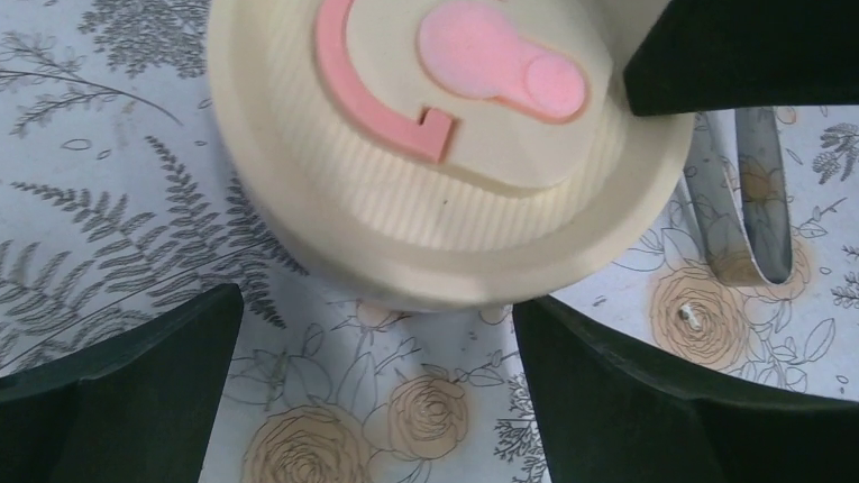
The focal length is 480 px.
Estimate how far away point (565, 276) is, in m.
0.102
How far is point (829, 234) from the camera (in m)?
0.188
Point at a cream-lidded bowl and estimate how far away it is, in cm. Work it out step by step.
Location: (476, 227)
Edges: (222, 135), (691, 135)
Size in the image = 691 - 222 = 469 px
Real size ≈ 10.7 cm
Distance from the camera = focal length · real size / size in the image = 480 · 10.7 / 469 = 11.0 cm
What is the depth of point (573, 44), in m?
0.115
